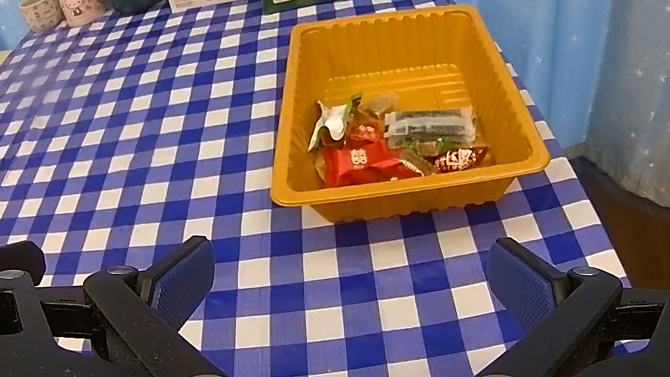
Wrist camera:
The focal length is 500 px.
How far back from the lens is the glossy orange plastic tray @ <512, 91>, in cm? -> The depth is 42.4cm.
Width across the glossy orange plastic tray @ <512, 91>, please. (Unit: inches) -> It measures about 8.5in.
